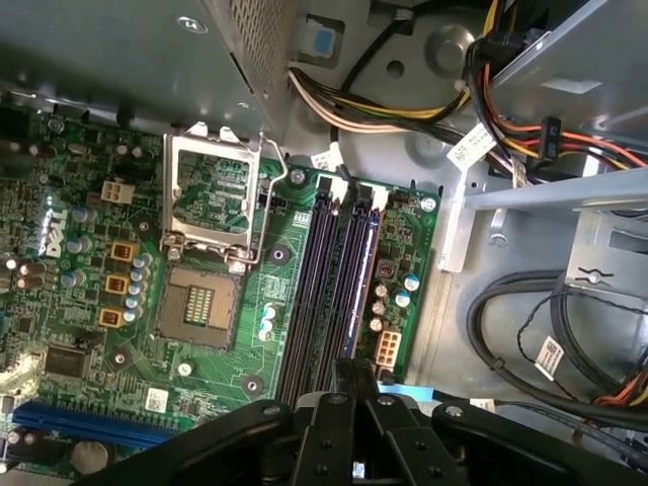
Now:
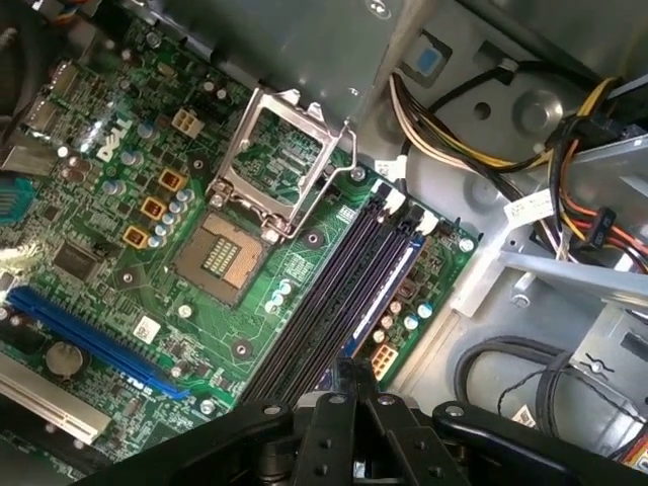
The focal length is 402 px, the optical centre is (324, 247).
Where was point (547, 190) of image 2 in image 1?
[480, 123]
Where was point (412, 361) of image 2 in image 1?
[422, 334]
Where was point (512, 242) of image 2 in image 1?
[473, 184]
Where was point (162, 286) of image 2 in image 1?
[155, 353]
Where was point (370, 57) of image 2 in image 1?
[228, 70]
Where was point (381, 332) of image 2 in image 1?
[376, 320]
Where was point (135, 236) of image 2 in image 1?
[110, 317]
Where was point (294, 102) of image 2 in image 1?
[204, 134]
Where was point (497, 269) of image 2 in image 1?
[469, 216]
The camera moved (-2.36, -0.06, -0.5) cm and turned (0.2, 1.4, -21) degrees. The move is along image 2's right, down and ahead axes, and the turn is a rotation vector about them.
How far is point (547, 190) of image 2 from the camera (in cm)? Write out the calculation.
Match in image 1: (480, 123)
Lens distortion: small
Without the rotation = (480, 123) rotated by (-0.2, -1.4, 21) degrees = (502, 187)
Disparity in x = 502 − 547 = -45 px
Pixels from centre = 502 − 324 = 178 px
Depth = (focal length × move right − pixels from centre × move ahead) ÷ disparity = (402 × (-2.36) − 178 × (-0.5)) ÷ (-45) = (-948.72 − (-89)) ÷ (-45) = -859.72 ÷ (-45) = 19.1 cm
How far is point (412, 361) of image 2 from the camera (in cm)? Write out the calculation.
Match in image 1: (422, 334)
Lens distortion: small
Without the rotation = (422, 334) rotated by (-0.2, -1.4, 21) degrees = (374, 363)
Disparity in x = 374 − 412 = -38 px
Pixels from centre = 374 − 324 = 50 px
Depth = (focal length × move right − pixels from centre × move ahead) ÷ disparity = (402 × (-2.36) − 50 × (-0.5)) ÷ (-38) = (-948.72 − (-25)) ÷ (-38) = -923.72 ÷ (-38) = 24.3 cm
